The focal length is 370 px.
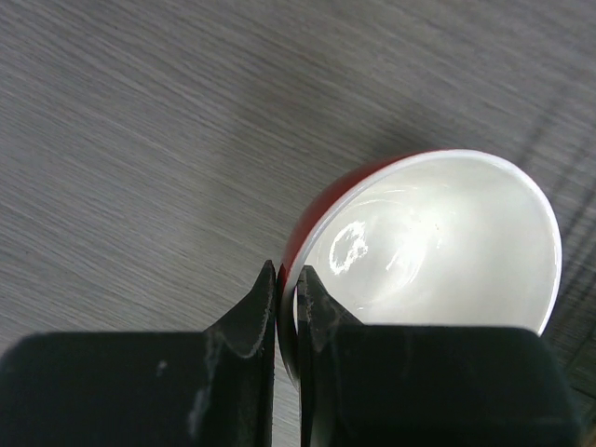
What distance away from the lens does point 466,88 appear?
0.199 m

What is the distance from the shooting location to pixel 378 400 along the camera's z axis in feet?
0.102

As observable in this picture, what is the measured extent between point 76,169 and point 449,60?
8.86 inches

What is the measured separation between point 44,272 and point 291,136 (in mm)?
182

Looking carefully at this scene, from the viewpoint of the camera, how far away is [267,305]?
0.098 metres

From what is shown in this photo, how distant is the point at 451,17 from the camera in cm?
19.3

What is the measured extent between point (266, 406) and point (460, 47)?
207 millimetres

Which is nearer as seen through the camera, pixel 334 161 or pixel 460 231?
pixel 460 231

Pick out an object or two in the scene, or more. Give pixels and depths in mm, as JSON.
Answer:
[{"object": "red bowl", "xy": [427, 243], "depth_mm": 185}]

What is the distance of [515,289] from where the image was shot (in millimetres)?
158

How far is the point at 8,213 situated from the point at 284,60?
0.643ft

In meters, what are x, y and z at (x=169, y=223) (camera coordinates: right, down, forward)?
(-0.079, -0.002, 0.223)

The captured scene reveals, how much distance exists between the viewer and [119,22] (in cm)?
20.3

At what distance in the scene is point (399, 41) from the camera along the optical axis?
197 mm

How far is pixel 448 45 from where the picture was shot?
0.196 meters

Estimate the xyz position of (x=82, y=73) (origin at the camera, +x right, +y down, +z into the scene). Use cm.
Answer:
(-12.6, -8.8, 21.0)

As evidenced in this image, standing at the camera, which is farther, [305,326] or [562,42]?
[562,42]

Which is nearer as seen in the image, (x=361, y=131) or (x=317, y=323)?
(x=317, y=323)
